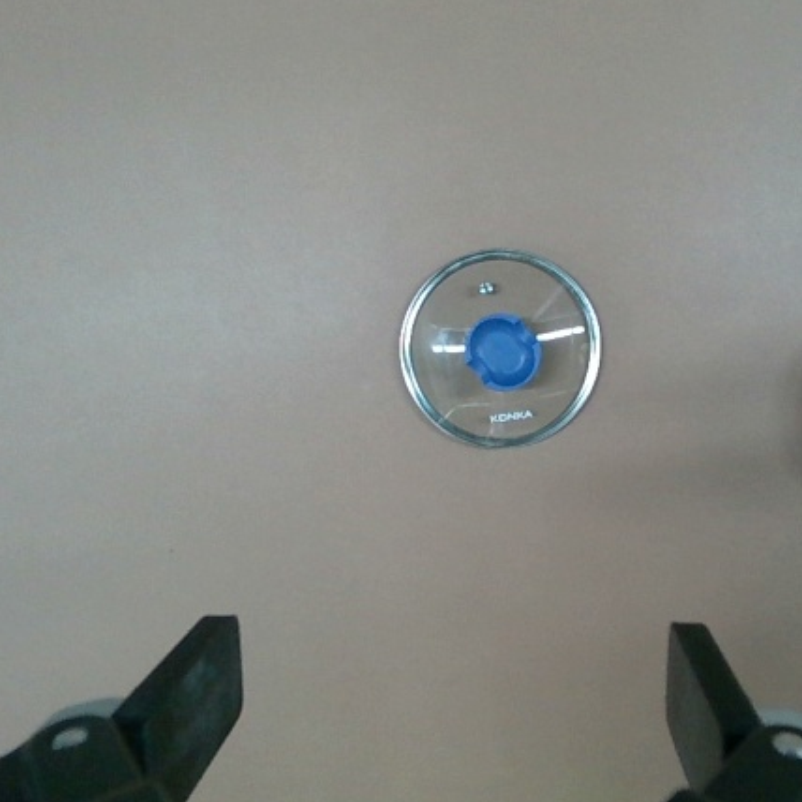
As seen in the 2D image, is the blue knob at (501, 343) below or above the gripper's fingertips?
The blue knob at (501, 343) appears above the gripper's fingertips in the 2D image.
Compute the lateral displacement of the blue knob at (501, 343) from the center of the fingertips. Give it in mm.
About 10 millimetres to the right.
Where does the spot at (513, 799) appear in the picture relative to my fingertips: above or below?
The spot at (513, 799) appears below the fingertips in the picture.
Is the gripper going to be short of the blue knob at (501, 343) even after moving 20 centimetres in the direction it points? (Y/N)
Y
